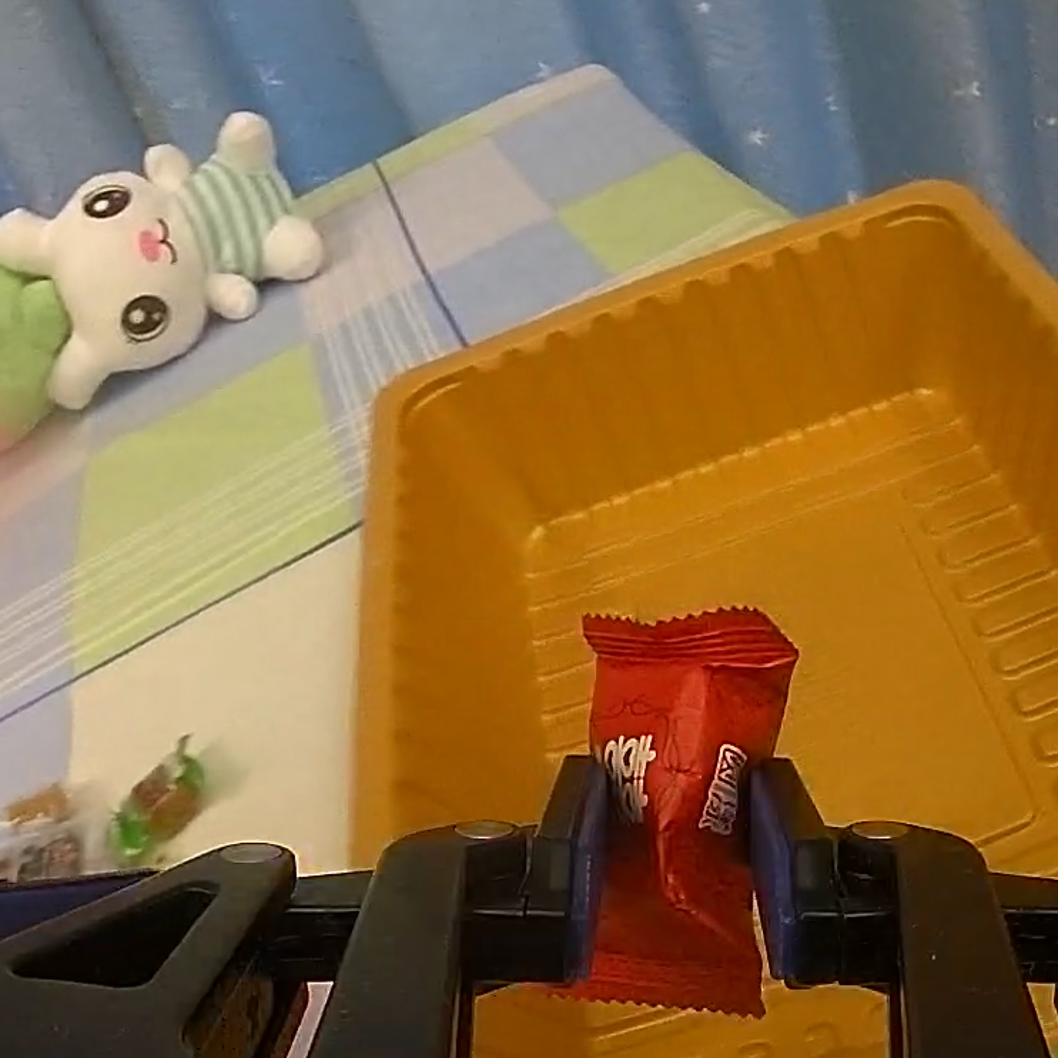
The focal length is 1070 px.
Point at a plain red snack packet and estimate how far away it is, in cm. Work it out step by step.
Pixel: (690, 697)
Opposite edges: (676, 1007), (690, 617)
Size in pixels = √((690 − 676)² + (1007 − 617)²) = 390 px
True size ≈ 5.4 cm
Depth = focal length × true size / size in pixels = 1070 × 5.4 / 390 = 14.8 cm
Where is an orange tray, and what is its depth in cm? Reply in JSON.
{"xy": [864, 427], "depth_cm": 36.9}
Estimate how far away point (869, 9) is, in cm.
84.5
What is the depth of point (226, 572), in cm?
42.4
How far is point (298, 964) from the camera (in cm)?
8.6
